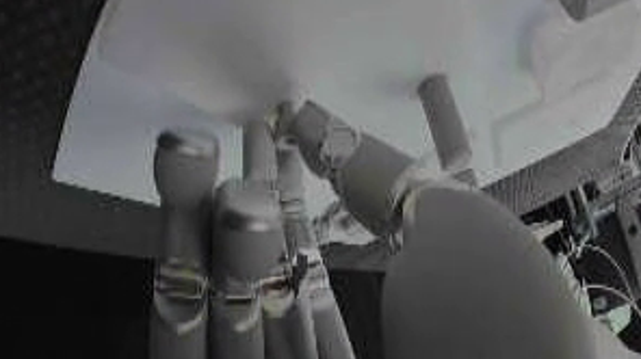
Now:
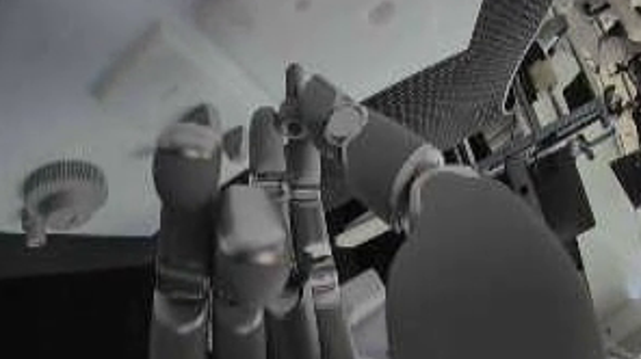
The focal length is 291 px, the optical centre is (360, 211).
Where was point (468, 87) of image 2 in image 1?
[601, 142]
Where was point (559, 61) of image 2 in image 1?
out of view
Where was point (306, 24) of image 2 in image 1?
[537, 116]
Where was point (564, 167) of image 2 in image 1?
out of view
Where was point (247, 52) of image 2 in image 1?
[501, 130]
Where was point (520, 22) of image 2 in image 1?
out of view
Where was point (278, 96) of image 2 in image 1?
[498, 154]
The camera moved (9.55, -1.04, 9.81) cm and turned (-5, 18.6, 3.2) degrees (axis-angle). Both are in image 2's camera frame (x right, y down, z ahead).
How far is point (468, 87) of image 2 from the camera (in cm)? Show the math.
In image 1: (601, 142)
Lens distortion: too large to triangulate
Estimated depth ≈ 34.6 cm
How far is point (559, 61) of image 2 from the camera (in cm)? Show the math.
In image 1: out of view, so can't triangulate
Estimated depth ≈ 217.3 cm
